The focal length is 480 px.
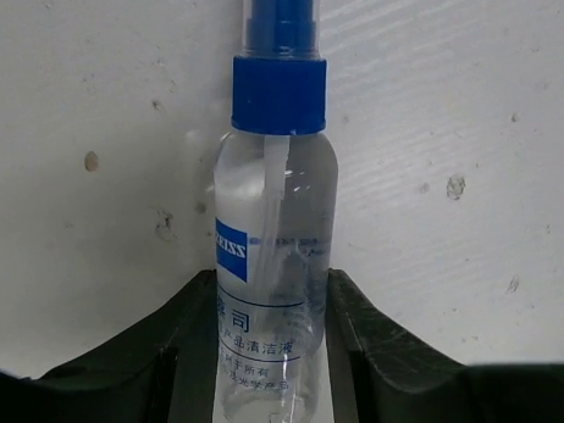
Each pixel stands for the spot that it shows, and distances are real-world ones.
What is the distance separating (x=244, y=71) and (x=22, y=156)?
0.068 m

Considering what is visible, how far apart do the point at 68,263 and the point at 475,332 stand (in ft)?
0.459

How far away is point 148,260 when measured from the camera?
0.480 feet

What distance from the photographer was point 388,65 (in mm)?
132

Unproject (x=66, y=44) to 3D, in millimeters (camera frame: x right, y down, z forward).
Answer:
(-54, -42, 122)

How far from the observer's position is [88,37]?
12.2 cm

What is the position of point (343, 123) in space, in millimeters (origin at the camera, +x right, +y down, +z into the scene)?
(18, -25, 137)

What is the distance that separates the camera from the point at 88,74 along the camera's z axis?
0.125 m

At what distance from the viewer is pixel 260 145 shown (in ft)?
0.369

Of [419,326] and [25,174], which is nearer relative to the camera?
[25,174]

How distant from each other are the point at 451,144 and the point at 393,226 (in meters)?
0.030

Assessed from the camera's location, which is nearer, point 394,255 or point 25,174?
point 25,174

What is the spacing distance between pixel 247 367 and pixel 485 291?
0.089 m

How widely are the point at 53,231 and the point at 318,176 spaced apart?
8.0cm

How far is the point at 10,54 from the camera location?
12.2 cm

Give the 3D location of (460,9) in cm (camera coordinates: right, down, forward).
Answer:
(4.8, -5.5, 12.9)

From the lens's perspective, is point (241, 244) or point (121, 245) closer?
point (241, 244)

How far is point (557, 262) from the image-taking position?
0.163 m

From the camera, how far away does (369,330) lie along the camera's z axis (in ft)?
0.303

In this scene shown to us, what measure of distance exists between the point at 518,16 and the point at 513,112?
0.088 ft

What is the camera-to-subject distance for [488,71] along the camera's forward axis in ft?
0.445

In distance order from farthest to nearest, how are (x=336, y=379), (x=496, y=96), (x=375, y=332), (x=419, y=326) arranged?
(x=419, y=326) > (x=496, y=96) > (x=336, y=379) > (x=375, y=332)

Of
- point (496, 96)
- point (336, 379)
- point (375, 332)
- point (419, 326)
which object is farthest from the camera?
point (419, 326)
